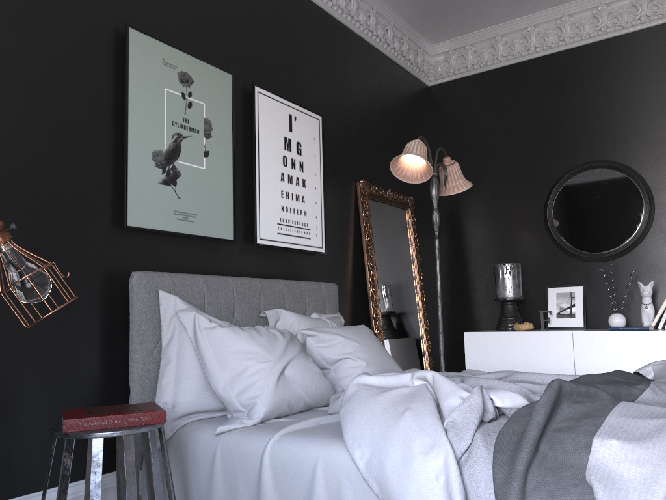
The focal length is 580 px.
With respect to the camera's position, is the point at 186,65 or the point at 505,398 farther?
the point at 186,65

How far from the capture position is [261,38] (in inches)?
157

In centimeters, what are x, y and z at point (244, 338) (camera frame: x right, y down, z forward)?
(-43, 37, 276)

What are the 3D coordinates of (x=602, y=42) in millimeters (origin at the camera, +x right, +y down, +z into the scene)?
(2481, -2013, 5308)

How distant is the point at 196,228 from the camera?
130 inches

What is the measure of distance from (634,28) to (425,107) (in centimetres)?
203

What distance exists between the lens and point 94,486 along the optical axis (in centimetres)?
194

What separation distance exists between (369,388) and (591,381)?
1.04 meters

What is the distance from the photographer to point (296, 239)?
406 centimetres

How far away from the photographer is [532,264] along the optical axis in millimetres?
5534

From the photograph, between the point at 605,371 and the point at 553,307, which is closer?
the point at 605,371

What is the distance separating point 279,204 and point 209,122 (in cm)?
76

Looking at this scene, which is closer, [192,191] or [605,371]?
[192,191]

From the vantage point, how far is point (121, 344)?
2888mm

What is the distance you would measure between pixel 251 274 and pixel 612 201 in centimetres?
340

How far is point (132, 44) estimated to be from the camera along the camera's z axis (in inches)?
119

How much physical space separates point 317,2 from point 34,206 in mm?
2945

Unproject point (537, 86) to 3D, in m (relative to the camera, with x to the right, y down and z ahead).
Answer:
(1.99, -1.71, 5.62)

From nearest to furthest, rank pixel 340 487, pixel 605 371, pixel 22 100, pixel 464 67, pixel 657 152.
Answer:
1. pixel 340 487
2. pixel 22 100
3. pixel 605 371
4. pixel 657 152
5. pixel 464 67

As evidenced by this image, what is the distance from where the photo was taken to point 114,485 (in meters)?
2.77

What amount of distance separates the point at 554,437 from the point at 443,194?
3286 mm

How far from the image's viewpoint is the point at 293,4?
4.33m

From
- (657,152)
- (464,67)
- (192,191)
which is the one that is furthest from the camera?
(464,67)
